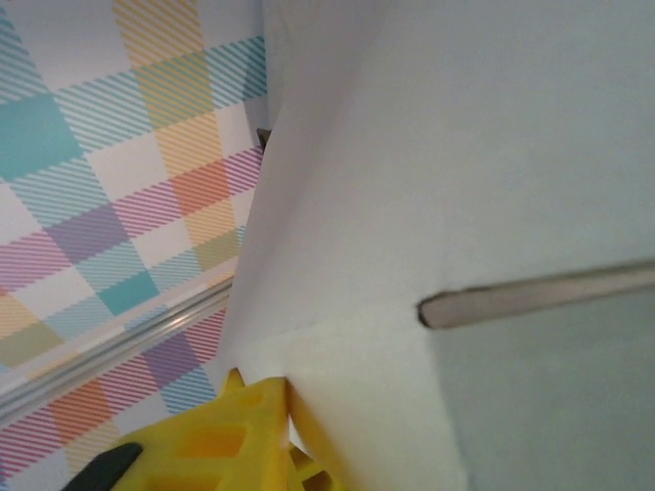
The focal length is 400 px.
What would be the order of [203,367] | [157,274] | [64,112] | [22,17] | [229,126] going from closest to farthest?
[22,17]
[64,112]
[229,126]
[157,274]
[203,367]

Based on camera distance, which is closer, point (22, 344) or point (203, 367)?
point (22, 344)

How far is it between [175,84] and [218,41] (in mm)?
74

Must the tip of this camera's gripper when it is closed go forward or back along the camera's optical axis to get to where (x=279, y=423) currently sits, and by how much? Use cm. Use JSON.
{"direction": "back", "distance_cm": 2.2}

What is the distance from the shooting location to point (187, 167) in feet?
1.960

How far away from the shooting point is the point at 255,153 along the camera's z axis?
2.157 feet

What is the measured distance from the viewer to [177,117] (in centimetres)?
52.8

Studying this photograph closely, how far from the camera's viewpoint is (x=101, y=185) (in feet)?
1.757

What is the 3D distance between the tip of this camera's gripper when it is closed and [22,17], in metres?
0.459

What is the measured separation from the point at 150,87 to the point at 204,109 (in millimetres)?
79

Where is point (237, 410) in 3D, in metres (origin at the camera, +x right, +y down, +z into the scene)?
(-0.016, 0.030, 0.074)

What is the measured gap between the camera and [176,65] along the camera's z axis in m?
0.478

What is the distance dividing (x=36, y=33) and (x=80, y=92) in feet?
0.223

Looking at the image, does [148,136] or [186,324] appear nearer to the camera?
[148,136]

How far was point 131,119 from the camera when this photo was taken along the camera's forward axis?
0.494 m

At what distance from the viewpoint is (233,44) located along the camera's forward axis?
0.500 meters

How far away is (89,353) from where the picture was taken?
765mm

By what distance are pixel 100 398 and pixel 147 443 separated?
0.826m

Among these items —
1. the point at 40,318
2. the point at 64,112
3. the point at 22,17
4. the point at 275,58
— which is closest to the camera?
the point at 22,17

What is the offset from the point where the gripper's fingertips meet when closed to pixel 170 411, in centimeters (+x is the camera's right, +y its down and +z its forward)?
(-28.5, 27.2, 65.0)

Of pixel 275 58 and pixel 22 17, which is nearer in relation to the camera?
pixel 22 17

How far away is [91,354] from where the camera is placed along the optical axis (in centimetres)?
76.6

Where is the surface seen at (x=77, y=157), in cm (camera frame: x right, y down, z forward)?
(-30.0, -11.0, 48.8)

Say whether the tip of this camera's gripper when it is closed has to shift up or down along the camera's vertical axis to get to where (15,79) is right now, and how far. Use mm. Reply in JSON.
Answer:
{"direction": "up", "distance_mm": 201}

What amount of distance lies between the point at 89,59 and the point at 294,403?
471 millimetres

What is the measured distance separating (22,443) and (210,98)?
0.679m

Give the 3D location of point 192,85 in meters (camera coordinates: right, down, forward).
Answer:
(-0.165, -0.205, 0.508)
